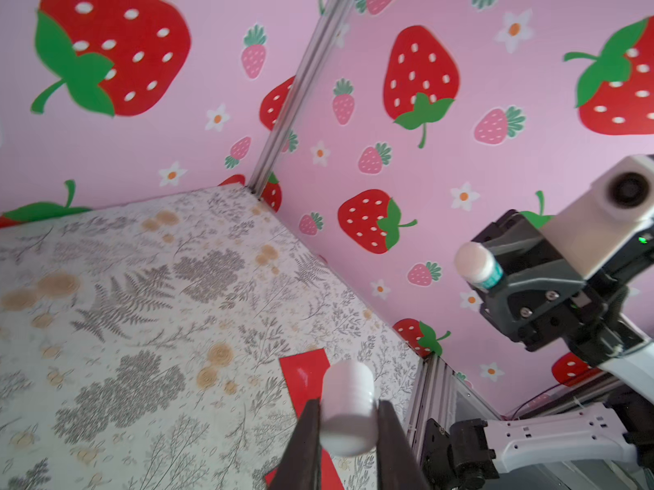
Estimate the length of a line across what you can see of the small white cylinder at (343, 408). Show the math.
True span ≈ 1.7 cm
Edge pixels: (321, 408), (376, 408)
Apparent span = 376 - 321 = 55 px
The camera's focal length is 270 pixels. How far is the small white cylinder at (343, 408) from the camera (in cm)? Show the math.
Distance = focal length * true span / apparent span = 270 * 1.7 / 55 = 8.3 cm
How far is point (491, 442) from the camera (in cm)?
46.1
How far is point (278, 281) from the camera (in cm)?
62.4
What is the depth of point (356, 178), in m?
0.720
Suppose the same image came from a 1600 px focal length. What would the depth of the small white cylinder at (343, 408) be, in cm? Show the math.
Distance = focal length * true span / apparent span = 1600 * 1.7 / 55 = 49.5 cm
